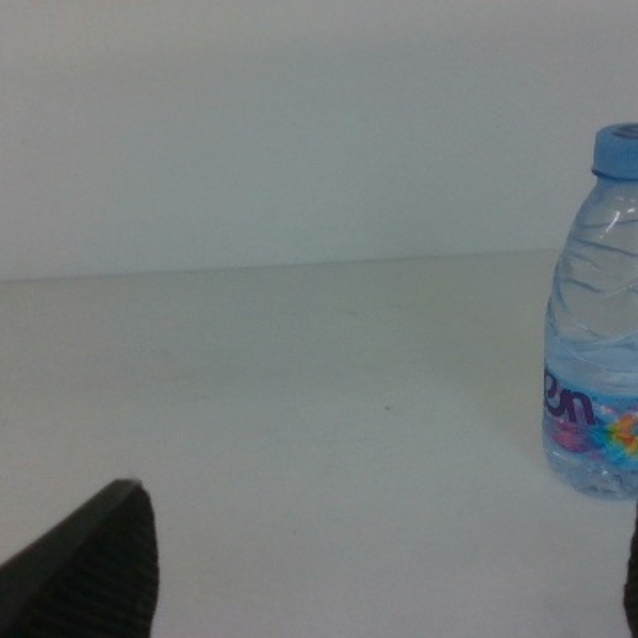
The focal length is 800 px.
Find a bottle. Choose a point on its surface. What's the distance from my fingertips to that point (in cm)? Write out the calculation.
Where the fingertips would meet: pixel (396, 531), depth ≈ 11.9 cm
Bottle: pixel (626, 307), depth ≈ 33.4 cm
Ahead = object depth - fingertip depth = 33.4 - 11.9 = 21.5 cm
Right of the fingertips ≈ 10.8 cm
Down from the fingertips ≈ -3.6 cm
Straight-line distance = √(ahead² + right² + down²) = √(21.5² + 10.8² + (-3.6)²) = 24.3 cm
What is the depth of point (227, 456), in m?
0.435
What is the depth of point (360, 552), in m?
0.364
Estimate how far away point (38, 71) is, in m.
0.592
